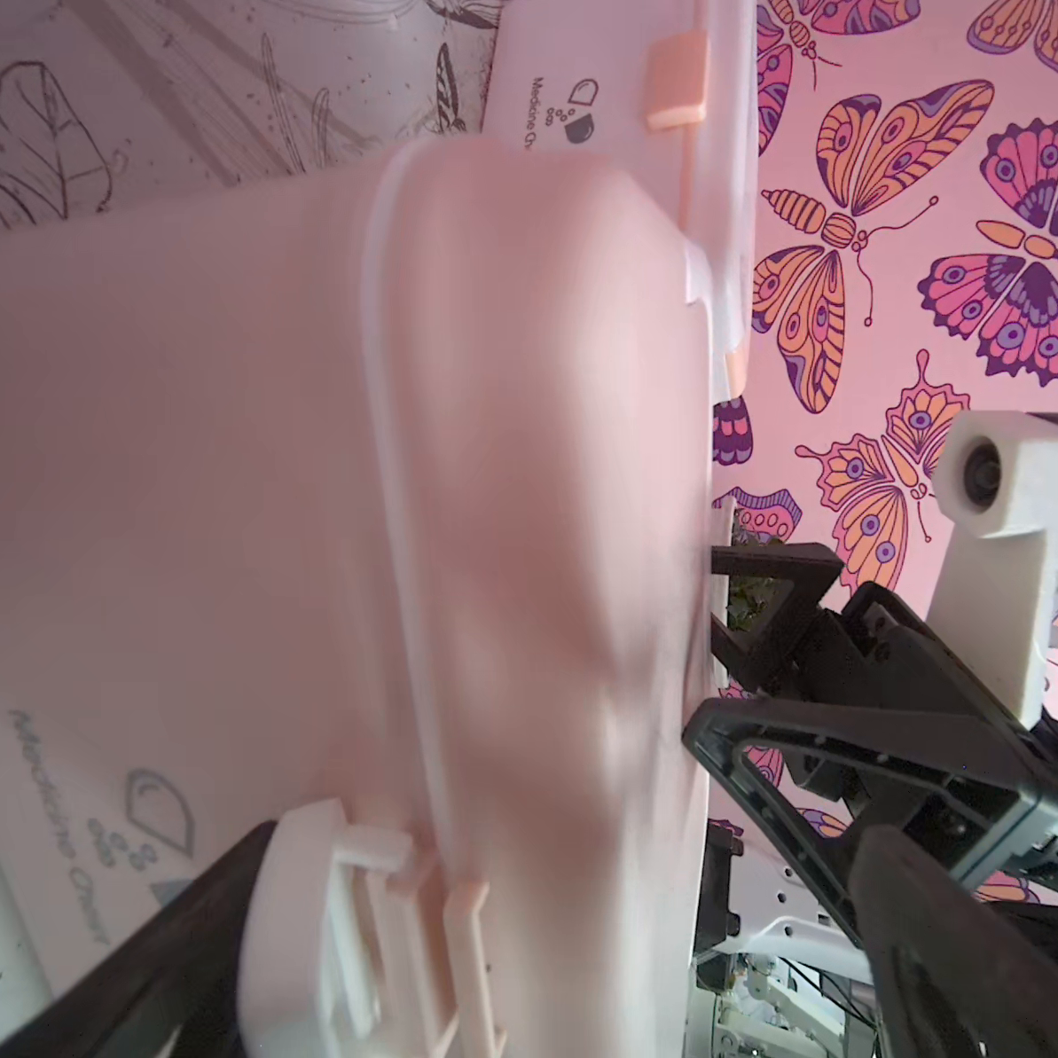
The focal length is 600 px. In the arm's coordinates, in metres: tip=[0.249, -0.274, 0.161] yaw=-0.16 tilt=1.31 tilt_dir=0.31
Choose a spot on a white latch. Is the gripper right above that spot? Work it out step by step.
White latch: pixel (333, 920)
Going straight down, the gripper lands at: (118, 778)
Gap right in the picture ≈ -0.026 m (measured parallel to the ground, though from here the point appears right of the landing spot)
Gap up in the picture ≈ 0.002 m
Picture right, in the arm's axes = (cos(yaw), sin(yaw)) = (cos(-0.16), sin(-0.16)) = (0.987, -0.159)
Picture up, in the arm's axes = (-sin(yaw), cos(yaw)) = (0.159, 0.987)
Move = gap right × picture right + gap up × picture up = -0.026 × (0.987, -0.159) + 0.002 × (0.159, 0.987) = (-0.025, 0.006) m
Goal = tip + move = (0.249, -0.274) + (-0.025, 0.006) = (0.224, -0.268) m
Distance to move = √((-0.025)² + 0.006²) = 0.026 m
Lined up (within 0.02 m)? 0.026 ≥ 0.02, so no
